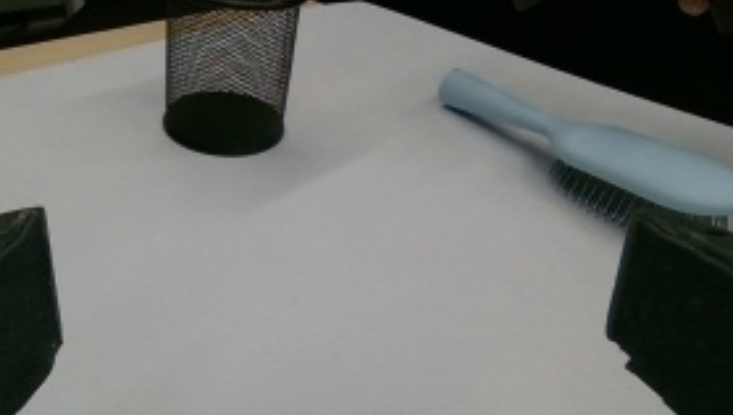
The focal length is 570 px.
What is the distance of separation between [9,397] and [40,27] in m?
2.276

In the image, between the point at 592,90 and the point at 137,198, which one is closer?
the point at 137,198

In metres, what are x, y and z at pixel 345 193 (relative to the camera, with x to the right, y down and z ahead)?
(-0.014, -0.009, 0.351)

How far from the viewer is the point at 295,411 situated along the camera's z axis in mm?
216

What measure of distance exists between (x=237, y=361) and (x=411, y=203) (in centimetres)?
16.4

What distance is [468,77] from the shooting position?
1.536 ft

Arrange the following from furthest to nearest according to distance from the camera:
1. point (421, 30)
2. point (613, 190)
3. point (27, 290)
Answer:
point (421, 30)
point (613, 190)
point (27, 290)

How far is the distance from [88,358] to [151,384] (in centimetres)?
2.9

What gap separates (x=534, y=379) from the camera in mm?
258

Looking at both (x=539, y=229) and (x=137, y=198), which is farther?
(x=539, y=229)

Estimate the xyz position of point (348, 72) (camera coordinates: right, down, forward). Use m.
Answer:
(-0.018, -0.121, 0.517)

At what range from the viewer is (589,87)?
0.595 meters

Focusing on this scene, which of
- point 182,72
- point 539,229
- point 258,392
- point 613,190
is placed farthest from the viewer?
point 613,190

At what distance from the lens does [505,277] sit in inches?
12.37

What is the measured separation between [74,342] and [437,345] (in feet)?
0.514

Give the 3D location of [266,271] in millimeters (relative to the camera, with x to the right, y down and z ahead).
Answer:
(-50, 32, 278)

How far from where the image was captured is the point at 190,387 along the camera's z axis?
0.214 metres

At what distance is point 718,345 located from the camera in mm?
77

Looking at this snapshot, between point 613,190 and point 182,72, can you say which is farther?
point 613,190

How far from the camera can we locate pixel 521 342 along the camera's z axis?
275 mm

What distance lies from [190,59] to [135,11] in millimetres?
968

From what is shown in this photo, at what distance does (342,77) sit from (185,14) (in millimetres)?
208

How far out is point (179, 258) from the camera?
0.892ft
